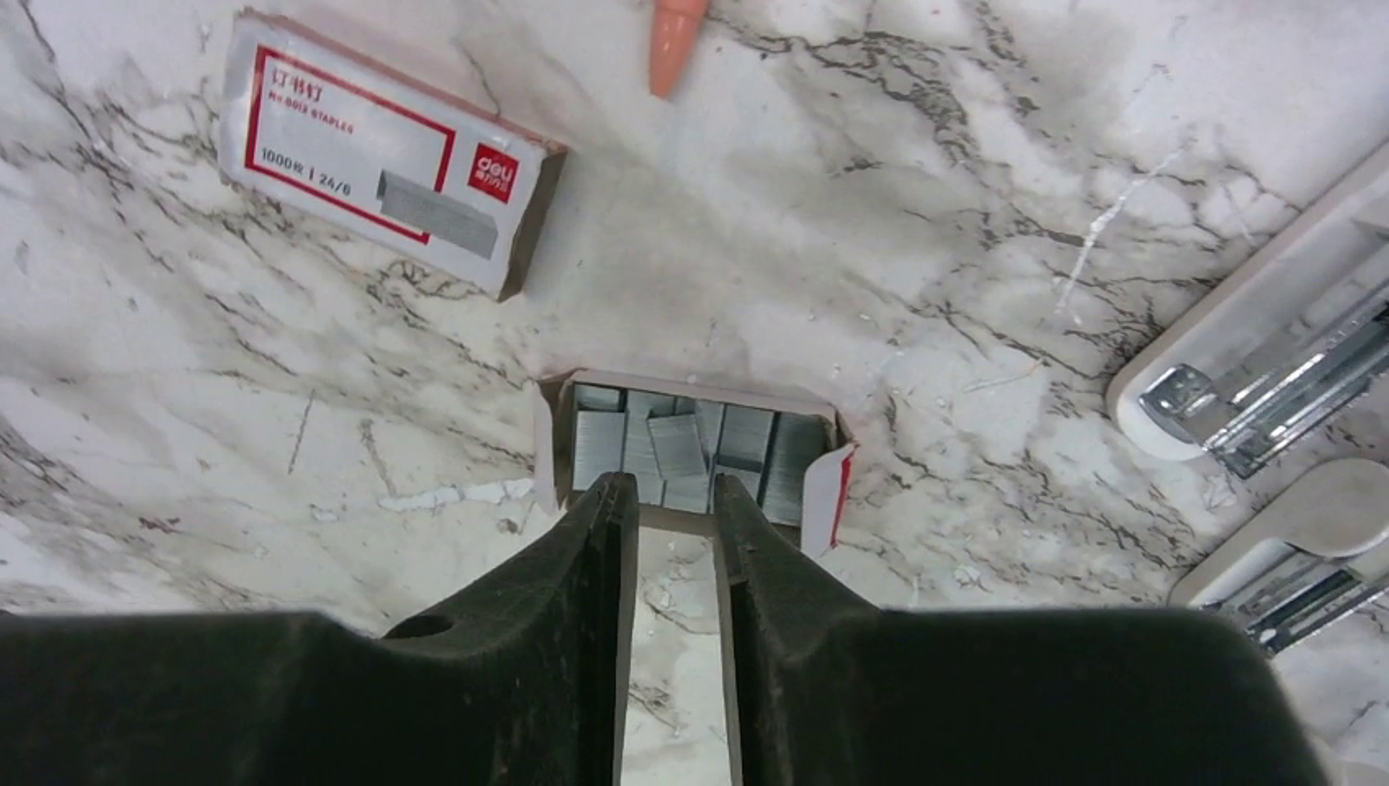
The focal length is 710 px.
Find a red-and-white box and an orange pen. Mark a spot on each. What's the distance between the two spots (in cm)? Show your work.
Red-and-white box: pixel (369, 148), depth ≈ 15.2 cm
Orange pen: pixel (672, 33), depth ≈ 14.4 cm
Difference across the image ≈ 6.9 cm
Depth difference = 15.2 − 14.4 = 0.8 cm
Straight-line distance = √(difference across the image² + depth difference²) = √(6.9² + 0.8²) = 6.9 cm
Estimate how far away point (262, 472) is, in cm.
21.3
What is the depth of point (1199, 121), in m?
0.150
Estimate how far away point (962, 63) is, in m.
0.149
